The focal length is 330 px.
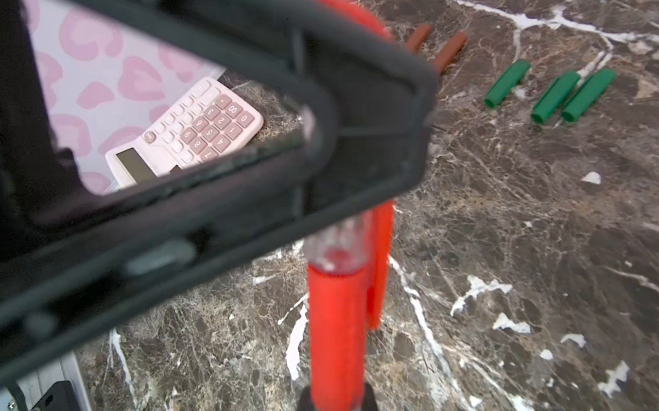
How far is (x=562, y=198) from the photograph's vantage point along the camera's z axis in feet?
0.74

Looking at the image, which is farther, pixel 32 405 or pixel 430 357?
pixel 32 405

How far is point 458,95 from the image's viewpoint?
27.9 centimetres

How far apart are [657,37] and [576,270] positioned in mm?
180

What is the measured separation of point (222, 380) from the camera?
0.28m

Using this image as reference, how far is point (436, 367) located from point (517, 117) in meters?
0.19

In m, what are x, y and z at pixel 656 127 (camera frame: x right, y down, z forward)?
(0.224, -0.051, 0.220)

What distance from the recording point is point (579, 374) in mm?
197

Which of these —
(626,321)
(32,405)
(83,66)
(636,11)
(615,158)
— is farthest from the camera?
(83,66)

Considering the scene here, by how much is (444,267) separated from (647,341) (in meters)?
0.12

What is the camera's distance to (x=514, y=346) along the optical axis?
0.21 metres

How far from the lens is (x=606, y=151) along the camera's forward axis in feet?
0.74

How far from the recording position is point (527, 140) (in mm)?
247

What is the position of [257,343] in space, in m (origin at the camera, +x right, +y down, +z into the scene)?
(-0.059, 0.106, 0.275)

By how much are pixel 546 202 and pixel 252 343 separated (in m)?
0.25

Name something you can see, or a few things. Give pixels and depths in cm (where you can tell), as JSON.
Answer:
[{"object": "pink calculator", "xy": [184, 131], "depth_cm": 35.6}, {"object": "held pen", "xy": [338, 247]}]

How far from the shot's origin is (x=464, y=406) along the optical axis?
0.21m

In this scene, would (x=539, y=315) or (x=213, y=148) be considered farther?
(x=213, y=148)
